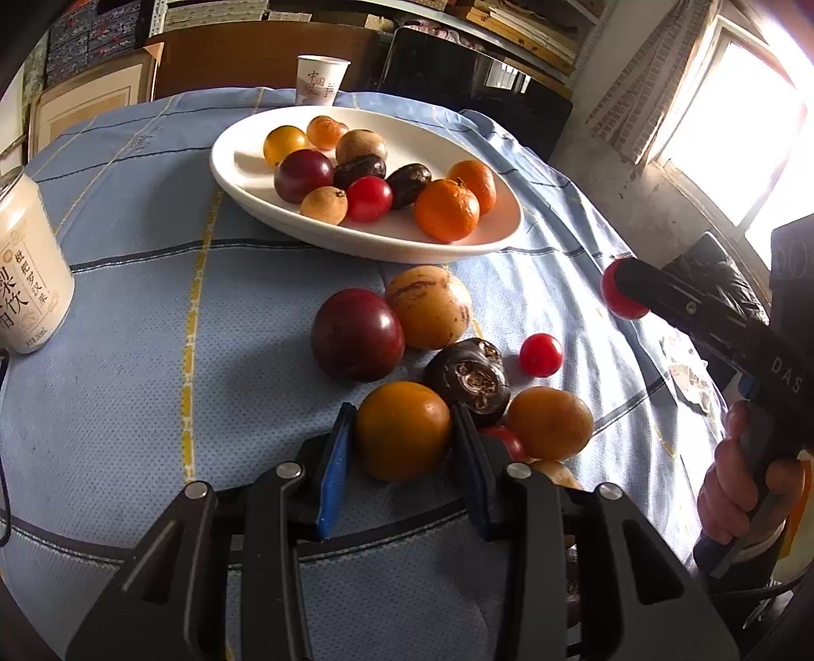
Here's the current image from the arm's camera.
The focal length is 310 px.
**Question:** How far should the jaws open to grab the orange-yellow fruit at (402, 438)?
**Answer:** 0.035 meters.

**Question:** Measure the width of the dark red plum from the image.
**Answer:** 0.037 meters.

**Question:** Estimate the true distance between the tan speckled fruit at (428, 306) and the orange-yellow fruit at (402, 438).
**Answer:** 0.063 meters.

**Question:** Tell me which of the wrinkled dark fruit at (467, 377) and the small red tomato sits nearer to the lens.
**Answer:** The wrinkled dark fruit.

